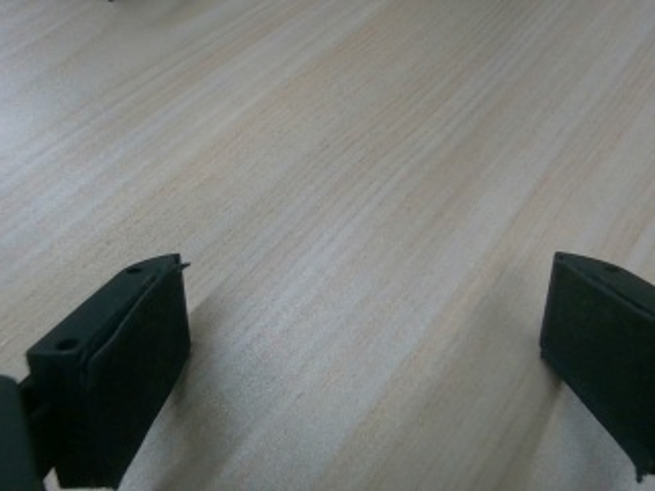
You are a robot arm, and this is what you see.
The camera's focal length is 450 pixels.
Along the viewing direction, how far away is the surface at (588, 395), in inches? The depth is 3 in.
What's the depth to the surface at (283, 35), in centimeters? I'd estimate 16 cm.
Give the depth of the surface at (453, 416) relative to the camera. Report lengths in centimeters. 10 cm or so.
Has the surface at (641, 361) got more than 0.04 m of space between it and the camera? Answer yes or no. yes
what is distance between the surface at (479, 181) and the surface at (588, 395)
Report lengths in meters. Best guess: 0.07 m.
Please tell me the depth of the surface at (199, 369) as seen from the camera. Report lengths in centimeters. Looks like 10 cm.
